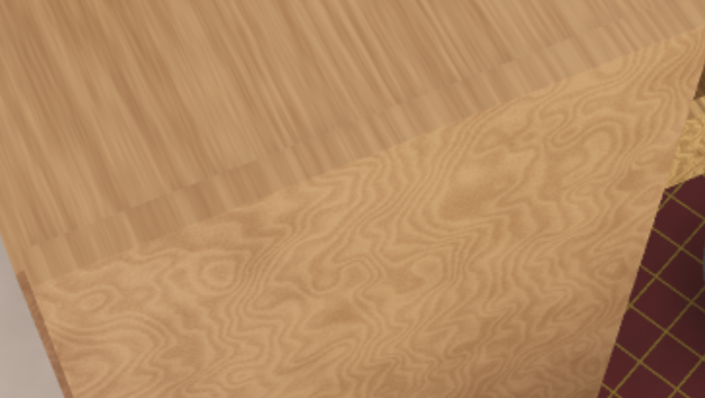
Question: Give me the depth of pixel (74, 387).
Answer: about 625 mm

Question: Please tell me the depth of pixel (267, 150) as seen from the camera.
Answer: about 575 mm

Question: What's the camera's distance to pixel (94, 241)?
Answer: about 556 mm

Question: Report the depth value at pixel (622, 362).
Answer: about 1048 mm

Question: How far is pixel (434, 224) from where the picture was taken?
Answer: about 642 mm

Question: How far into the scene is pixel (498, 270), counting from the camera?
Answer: about 707 mm

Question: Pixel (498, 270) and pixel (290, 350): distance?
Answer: about 99 mm

